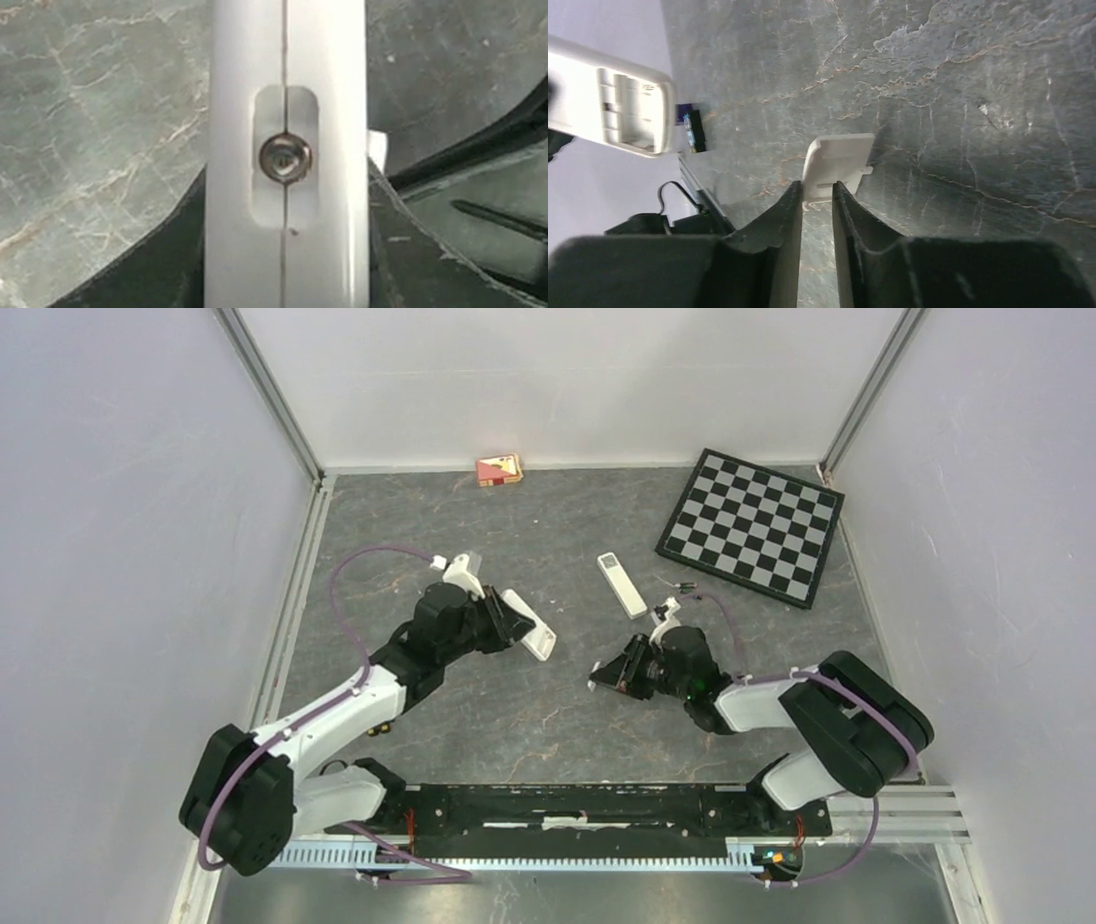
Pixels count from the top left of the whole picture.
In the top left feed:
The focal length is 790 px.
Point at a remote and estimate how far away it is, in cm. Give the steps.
Pixel: (288, 69)
Edges: (207, 178), (367, 179)
Span in pixels = √((367 - 207)² + (179 - 178)²) = 160 px
Actual span ≈ 1.7 cm
Depth = focal length · actual span / span in pixels = 790 · 1.7 / 160 = 8.4 cm
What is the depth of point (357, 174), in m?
0.083
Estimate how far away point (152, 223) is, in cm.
27.4
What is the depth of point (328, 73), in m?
0.083
